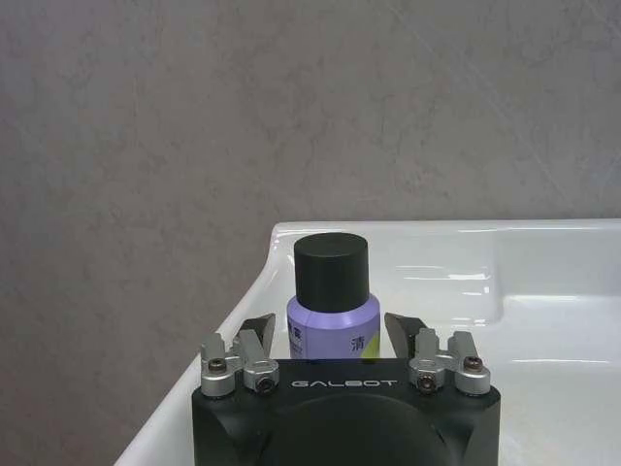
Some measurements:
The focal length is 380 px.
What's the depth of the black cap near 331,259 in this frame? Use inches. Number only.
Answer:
6.3
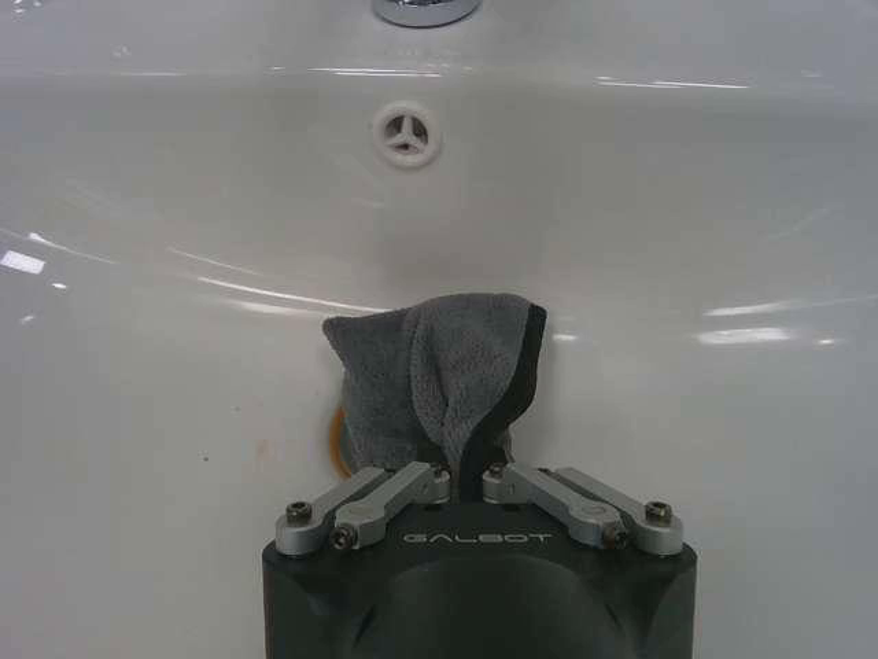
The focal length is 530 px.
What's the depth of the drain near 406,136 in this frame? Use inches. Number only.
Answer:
8.6
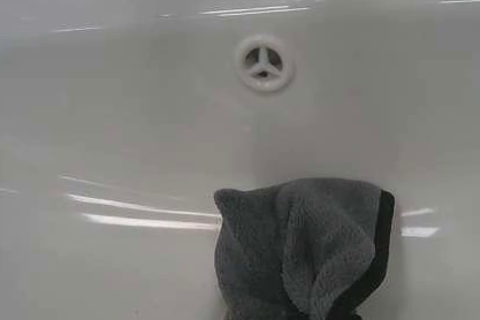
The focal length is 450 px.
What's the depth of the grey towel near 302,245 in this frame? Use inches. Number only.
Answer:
7.7
